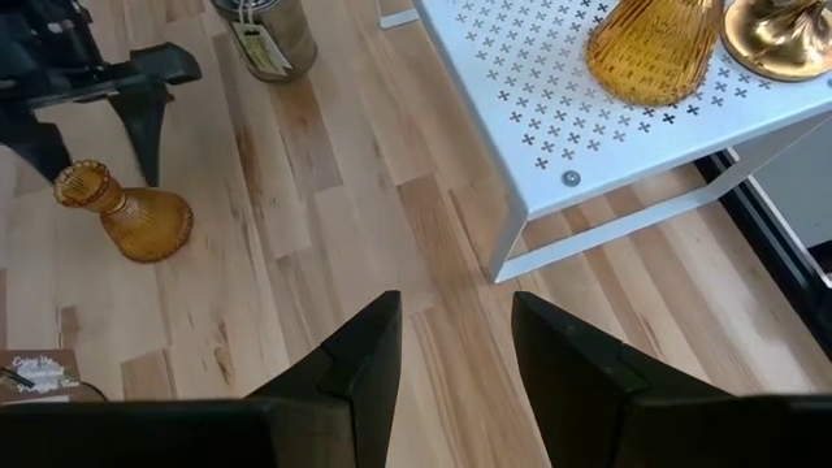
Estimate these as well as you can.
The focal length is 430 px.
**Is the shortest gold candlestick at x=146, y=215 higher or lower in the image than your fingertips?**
higher

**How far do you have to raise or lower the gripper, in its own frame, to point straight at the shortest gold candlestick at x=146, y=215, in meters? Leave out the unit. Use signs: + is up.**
-0.054

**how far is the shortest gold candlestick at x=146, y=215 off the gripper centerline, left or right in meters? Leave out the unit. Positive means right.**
-0.252

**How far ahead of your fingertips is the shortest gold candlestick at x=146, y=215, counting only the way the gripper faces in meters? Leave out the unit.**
0.250

